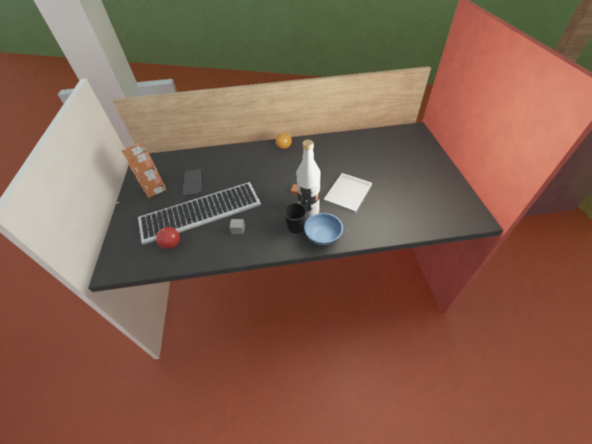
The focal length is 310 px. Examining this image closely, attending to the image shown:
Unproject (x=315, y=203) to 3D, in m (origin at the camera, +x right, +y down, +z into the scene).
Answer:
(0.069, -0.066, 1.083)

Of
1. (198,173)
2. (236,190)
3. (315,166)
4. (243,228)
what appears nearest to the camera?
(315,166)

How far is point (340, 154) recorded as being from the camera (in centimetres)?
136.4

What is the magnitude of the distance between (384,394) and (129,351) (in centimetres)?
120.3

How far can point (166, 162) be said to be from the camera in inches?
54.19

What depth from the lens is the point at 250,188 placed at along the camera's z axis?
1223 millimetres

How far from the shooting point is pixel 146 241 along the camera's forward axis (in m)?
1.079

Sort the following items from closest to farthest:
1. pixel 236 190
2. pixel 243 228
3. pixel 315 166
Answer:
pixel 315 166 → pixel 243 228 → pixel 236 190

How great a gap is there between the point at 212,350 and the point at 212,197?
76.9 cm

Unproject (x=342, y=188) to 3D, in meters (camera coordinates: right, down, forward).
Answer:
(0.183, -0.133, 1.224)

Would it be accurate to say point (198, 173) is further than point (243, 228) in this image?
Yes

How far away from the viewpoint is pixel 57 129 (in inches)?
37.98

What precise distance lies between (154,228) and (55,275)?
31.1 cm

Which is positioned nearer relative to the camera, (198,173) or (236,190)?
(236,190)

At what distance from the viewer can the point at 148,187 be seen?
1.205 meters

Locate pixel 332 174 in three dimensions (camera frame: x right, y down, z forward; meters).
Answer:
(0.151, -0.196, 1.284)

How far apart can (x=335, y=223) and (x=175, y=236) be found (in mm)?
541

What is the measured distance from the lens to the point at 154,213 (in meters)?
1.155

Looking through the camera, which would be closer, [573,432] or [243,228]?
[243,228]

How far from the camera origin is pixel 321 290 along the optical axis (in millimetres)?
1673

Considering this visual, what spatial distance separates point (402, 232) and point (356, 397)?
77.2 cm

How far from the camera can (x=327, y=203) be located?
1172mm

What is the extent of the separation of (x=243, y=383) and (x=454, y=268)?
1.076 metres
